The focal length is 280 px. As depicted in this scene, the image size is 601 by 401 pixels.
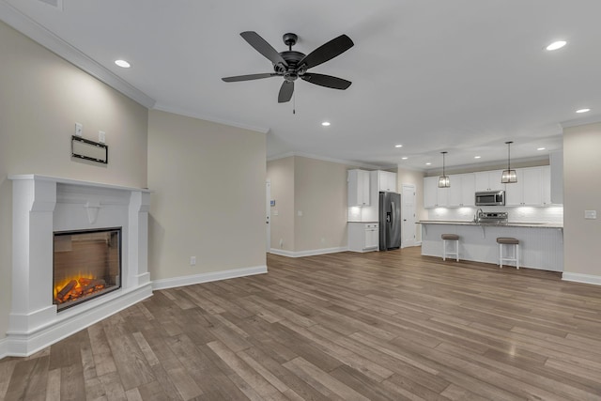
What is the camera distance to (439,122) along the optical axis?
16.1 ft

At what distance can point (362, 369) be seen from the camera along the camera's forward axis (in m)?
2.11

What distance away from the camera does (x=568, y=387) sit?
6.23ft

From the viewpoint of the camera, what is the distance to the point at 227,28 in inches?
95.0

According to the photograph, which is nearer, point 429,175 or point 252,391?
point 252,391

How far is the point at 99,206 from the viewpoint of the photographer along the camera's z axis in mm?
3160

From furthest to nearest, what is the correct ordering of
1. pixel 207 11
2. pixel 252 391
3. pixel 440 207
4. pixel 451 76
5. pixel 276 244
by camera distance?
pixel 440 207 → pixel 276 244 → pixel 451 76 → pixel 207 11 → pixel 252 391

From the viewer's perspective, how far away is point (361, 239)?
807 centimetres

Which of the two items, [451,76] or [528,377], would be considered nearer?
[528,377]

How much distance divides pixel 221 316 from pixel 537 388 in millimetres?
2776

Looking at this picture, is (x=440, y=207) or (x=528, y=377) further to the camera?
(x=440, y=207)

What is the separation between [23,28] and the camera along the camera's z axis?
2396 millimetres

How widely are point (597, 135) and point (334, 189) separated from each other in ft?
17.3

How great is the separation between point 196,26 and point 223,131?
2505 millimetres

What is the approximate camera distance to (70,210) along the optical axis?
2.86 m

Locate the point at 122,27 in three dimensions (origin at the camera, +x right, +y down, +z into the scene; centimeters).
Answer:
(-154, -149, 243)

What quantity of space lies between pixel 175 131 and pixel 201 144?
1.40ft

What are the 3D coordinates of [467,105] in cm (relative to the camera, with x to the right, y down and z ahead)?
(245, -140, 414)

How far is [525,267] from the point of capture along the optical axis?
6.02 meters

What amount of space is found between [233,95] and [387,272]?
13.6 feet

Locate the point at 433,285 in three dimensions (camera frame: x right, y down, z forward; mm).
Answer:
(2116, 1361, 4480)

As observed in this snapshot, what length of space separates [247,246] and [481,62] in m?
4.23

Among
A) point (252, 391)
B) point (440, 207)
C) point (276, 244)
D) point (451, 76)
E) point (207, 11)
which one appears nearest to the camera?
point (252, 391)
